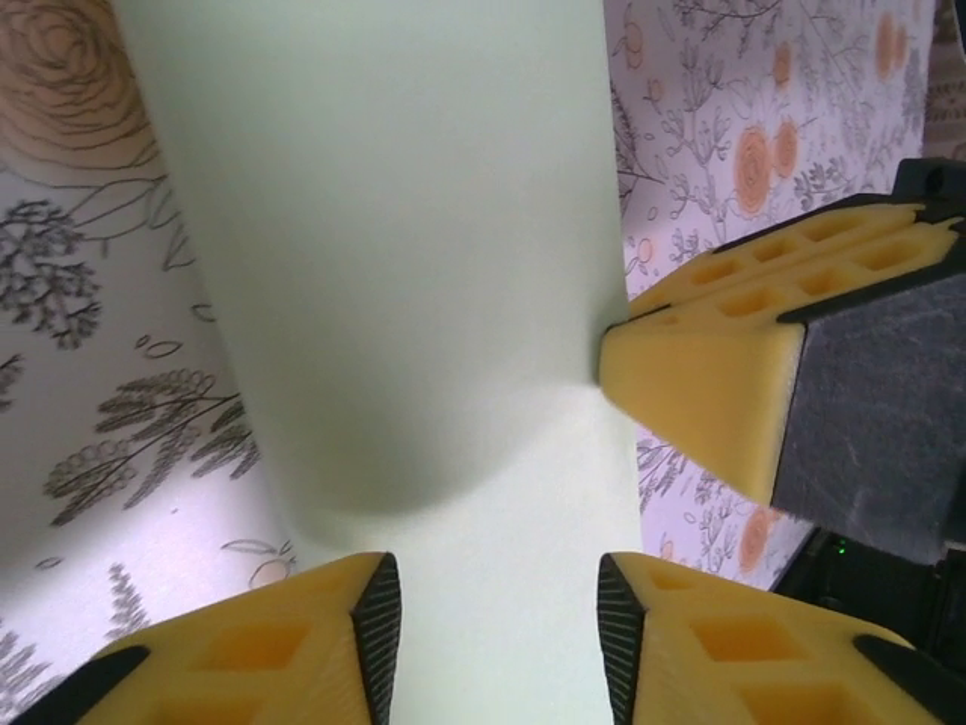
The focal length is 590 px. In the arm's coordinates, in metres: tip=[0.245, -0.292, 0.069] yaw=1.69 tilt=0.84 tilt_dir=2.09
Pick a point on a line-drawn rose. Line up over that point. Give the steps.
Line-drawn rose: pixel (752, 165)
Going straight down, the gripper lands at: (399, 530)
Gap right in the picture: about 0.221 m
Gap up in the picture: about 0.093 m
Picture right, in the arm's axes = (cos(yaw), sin(yaw)) = (cos(1.69), sin(1.69)) = (-0.119, 0.993)
Picture up, in the arm's axes = (-sin(yaw), cos(yaw)) = (-0.993, -0.119)
Move = gap right * picture right + gap up * picture up = 0.221 * (-0.119, 0.993) + 0.093 * (-0.993, -0.119) = (-0.119, 0.208) m
New position = tip + move = (0.245, -0.292) + (-0.119, 0.208) = (0.126, -0.084) m
Distance to move = sqrt((-0.119)^2 + 0.208^2) = 0.240 m
Already lined up (within 0.02 m)? 0.240 >= 0.02, so no
